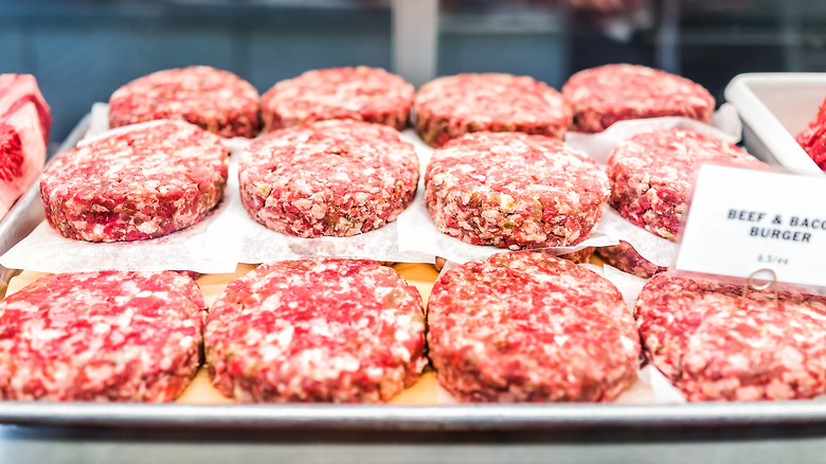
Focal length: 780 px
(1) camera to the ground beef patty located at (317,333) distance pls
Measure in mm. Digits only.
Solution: 383
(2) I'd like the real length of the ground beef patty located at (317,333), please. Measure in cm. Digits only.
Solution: 10.8
